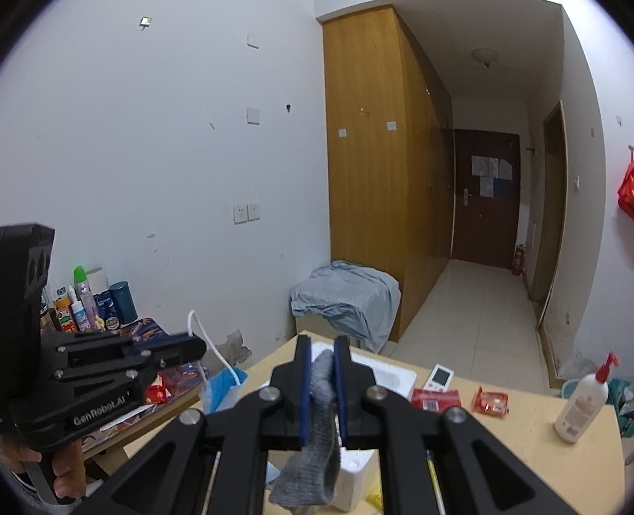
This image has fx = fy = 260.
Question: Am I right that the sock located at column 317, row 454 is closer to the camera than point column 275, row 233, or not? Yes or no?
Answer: yes

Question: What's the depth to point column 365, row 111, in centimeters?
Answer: 154.6 cm

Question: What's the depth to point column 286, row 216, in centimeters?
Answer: 156.7 cm

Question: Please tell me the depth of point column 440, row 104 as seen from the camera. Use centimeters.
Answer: 235.4 cm

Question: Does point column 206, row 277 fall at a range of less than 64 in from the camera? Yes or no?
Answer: yes

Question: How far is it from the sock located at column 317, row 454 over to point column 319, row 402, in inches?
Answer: 0.9 in

